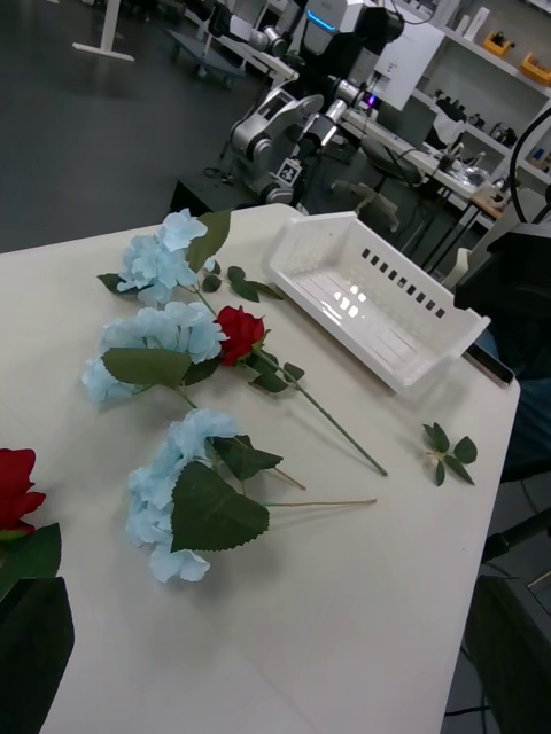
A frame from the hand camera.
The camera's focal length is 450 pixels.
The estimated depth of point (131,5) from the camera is 17ft.
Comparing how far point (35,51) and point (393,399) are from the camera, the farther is point (35,51).
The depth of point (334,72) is 6ft.
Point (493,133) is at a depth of 15ft.
